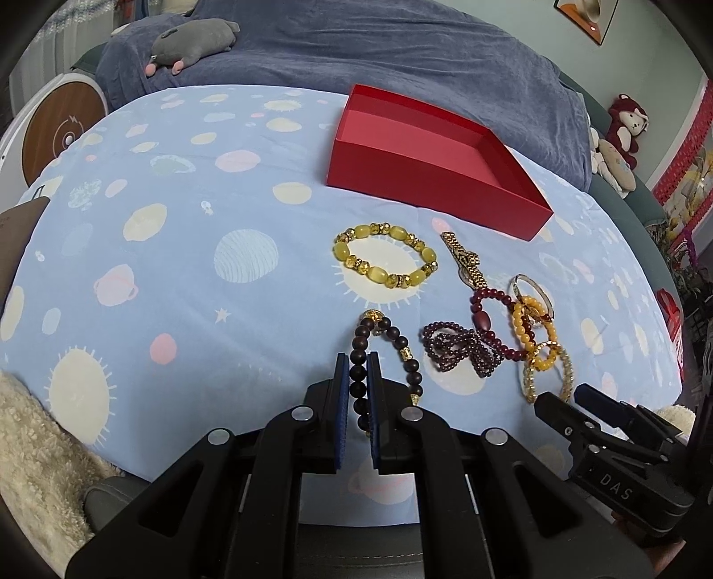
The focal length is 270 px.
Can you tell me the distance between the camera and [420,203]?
0.815 ft

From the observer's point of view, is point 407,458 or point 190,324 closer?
point 407,458

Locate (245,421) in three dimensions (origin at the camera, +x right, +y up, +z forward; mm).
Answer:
(-57, -67, 120)

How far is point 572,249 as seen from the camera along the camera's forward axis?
307 millimetres

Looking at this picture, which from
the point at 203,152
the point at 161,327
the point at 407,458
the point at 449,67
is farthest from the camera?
the point at 449,67

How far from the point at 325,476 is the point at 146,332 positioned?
13.1 centimetres

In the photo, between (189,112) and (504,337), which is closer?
(504,337)

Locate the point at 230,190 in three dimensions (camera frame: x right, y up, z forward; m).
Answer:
(-0.110, 0.087, 0.211)

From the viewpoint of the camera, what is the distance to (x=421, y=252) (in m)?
0.22

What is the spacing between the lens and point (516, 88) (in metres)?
0.92

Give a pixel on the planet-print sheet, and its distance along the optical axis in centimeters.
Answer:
(178, 267), 15.8 centimeters

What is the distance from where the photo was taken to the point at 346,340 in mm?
160

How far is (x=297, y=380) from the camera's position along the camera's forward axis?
14.0cm

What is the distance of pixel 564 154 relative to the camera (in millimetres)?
899

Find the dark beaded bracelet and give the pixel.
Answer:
(387,351)

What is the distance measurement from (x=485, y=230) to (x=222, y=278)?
24.6 cm

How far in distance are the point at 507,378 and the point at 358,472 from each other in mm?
122

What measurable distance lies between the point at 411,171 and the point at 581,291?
0.26 metres

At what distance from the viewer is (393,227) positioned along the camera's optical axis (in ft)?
0.71
